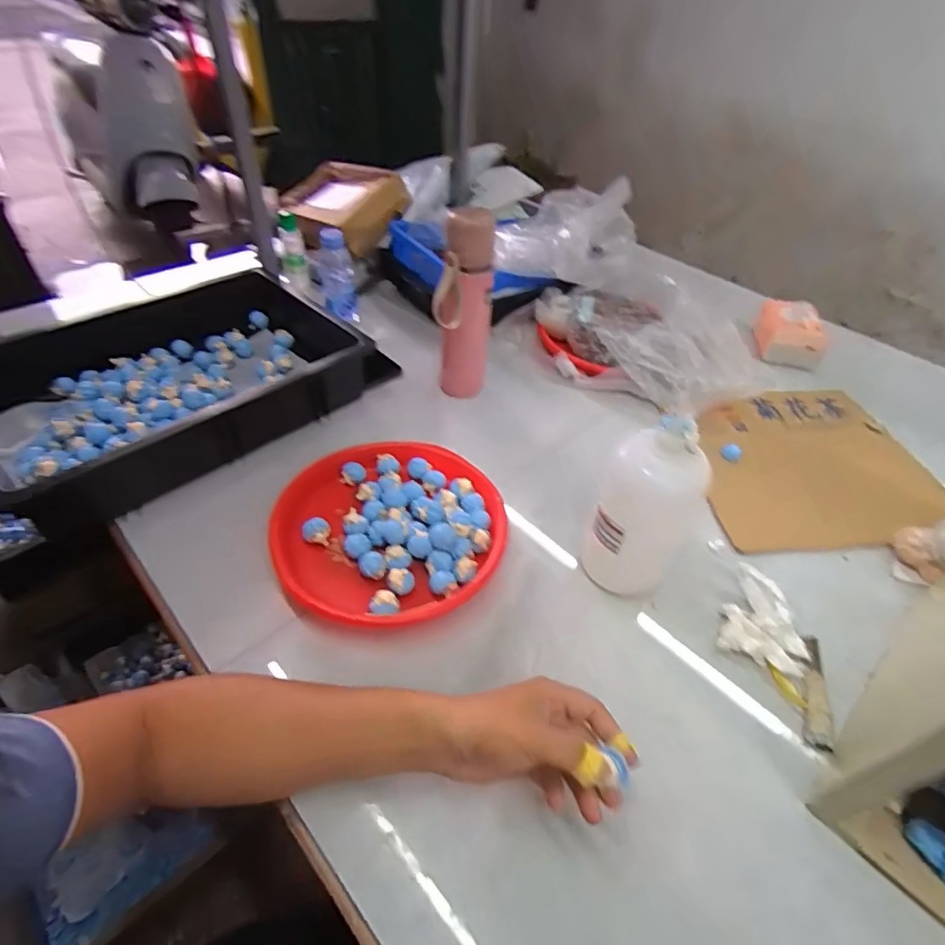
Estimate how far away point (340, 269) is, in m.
0.860
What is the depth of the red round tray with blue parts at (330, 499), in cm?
59.9
